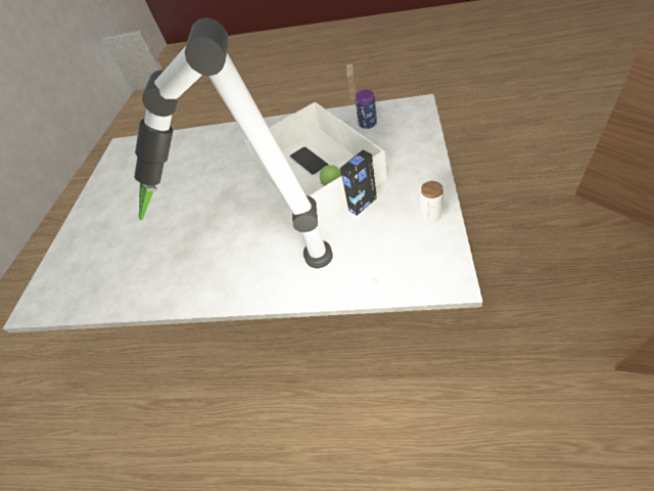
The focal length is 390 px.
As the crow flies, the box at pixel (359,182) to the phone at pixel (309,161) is 34 cm.
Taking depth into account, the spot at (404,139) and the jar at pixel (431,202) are 42 cm apart.
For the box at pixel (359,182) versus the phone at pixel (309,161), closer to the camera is the box.
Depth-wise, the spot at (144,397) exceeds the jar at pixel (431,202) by 71 cm.
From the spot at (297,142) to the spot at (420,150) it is 46 cm.
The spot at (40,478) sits 166 cm from the camera.
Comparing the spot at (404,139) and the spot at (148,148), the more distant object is the spot at (404,139).
